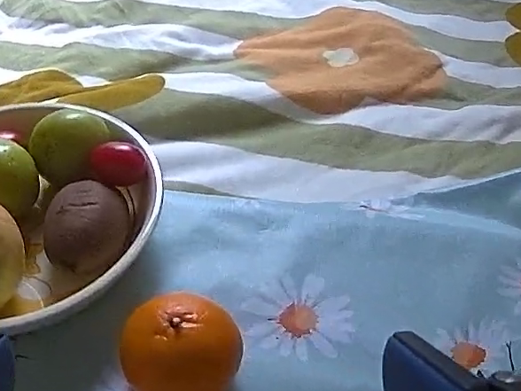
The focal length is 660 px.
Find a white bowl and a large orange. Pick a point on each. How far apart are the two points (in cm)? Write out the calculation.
White bowl: pixel (145, 221), depth ≈ 37.8 cm
Large orange: pixel (181, 351), depth ≈ 30.0 cm
Gap across the image ≈ 6.0 cm
Depth gap = 37.8 − 30.0 = 7.8 cm
Straight-line distance = √(gap across the image² + depth gap²) = √(6.0² + 7.8²) = 9.8 cm
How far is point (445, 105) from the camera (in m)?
0.794
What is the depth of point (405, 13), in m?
0.978
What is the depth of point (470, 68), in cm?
85.5
